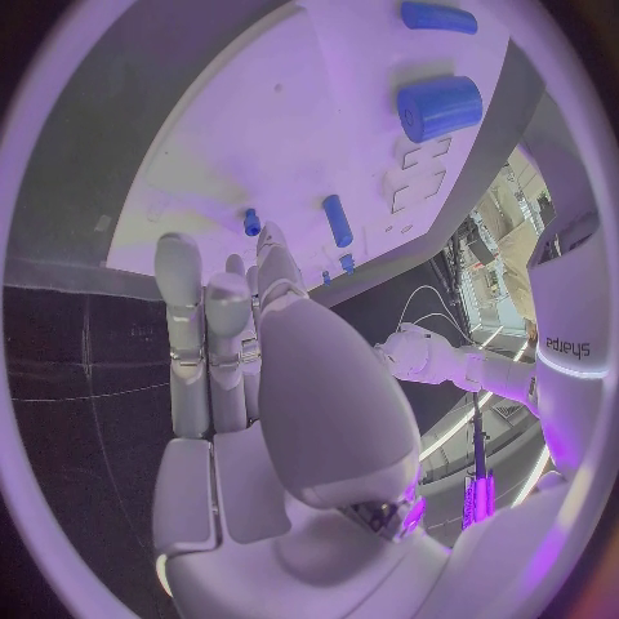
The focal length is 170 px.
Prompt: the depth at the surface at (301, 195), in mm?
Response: Approximately 145 mm

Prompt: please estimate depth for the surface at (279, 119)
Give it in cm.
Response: Approximately 8.0 cm

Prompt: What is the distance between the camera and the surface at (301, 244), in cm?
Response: Approximately 22.4 cm

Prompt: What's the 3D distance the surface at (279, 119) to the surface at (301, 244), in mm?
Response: Approximately 146 mm

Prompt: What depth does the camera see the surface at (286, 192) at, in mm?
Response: Approximately 137 mm

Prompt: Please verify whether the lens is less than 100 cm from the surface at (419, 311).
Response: Yep

